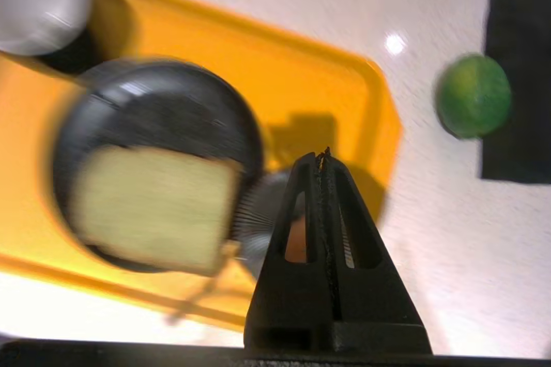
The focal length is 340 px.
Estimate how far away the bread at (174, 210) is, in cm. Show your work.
Physical size ≈ 13.8 cm
Edge pixels: (74, 191), (229, 221)
Size in the image = √((229 − 74)² + (221 − 191)²) = 158 px
Depth = focal length × physical size / size in the image = 340 × 13.8 / 158 = 29.7 cm
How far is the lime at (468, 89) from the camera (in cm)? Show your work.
Physical size ≈ 7.8 cm
Edge pixels: (455, 62), (490, 131)
Size in the image = √((490 − 455)² + (131 − 62)²) = 77 px
Depth = focal length × physical size / size in the image = 340 × 7.8 / 77 = 34.4 cm
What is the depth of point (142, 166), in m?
0.300
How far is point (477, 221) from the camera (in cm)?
37.2
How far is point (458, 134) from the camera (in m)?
0.351
